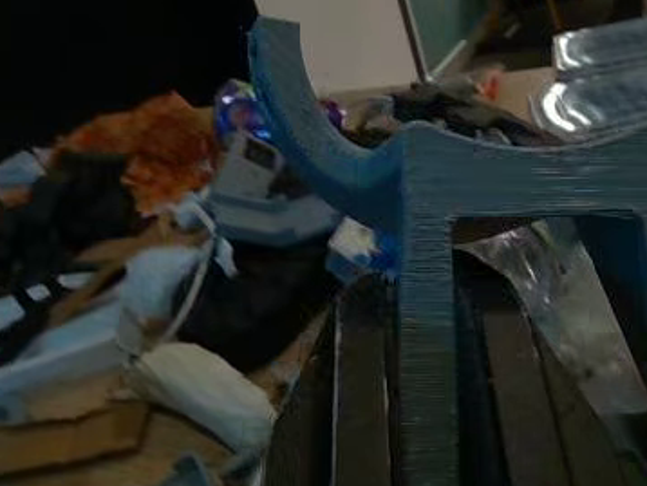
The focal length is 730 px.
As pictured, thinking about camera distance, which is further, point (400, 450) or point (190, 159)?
point (190, 159)

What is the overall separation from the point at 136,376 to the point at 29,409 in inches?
3.16

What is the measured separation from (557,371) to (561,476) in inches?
0.63

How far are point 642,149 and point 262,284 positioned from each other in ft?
0.992

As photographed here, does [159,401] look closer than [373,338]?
No

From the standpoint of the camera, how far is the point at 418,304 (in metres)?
0.087

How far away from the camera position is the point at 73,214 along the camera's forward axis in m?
0.530

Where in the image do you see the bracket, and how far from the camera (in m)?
[429,333], 0.086 m

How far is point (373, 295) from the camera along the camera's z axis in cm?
9.9

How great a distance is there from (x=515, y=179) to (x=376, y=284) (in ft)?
0.076

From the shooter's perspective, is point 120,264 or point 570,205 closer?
point 570,205

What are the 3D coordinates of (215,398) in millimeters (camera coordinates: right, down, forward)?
(-46, 67, 330)

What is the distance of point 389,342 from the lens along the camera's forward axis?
0.089 m

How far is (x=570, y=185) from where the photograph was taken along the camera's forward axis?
92 mm

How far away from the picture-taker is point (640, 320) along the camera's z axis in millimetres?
90

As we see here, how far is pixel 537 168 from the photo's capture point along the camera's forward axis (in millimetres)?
93

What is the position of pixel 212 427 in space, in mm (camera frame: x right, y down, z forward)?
(-48, 79, 329)

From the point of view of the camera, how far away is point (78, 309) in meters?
0.460
